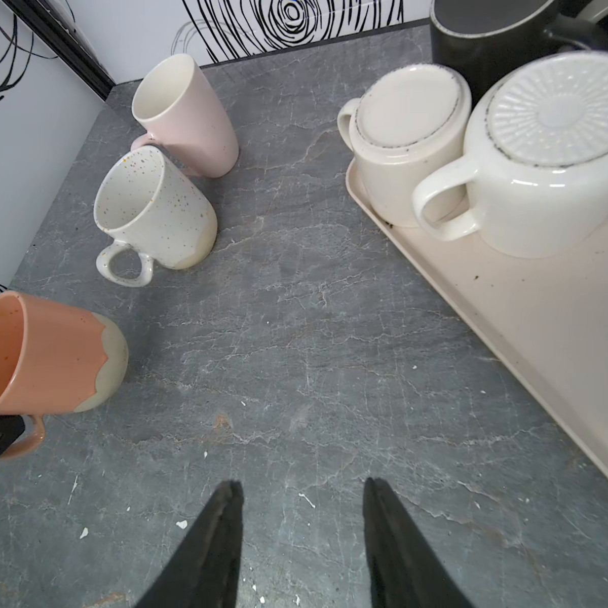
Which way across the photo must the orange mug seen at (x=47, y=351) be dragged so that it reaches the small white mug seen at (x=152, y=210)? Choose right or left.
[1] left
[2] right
[2]
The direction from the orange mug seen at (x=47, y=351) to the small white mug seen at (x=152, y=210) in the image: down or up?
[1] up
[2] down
[1]
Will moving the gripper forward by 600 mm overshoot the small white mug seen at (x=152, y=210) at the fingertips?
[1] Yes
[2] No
[1]
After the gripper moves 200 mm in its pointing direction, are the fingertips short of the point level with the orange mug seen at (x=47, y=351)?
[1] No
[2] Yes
[1]
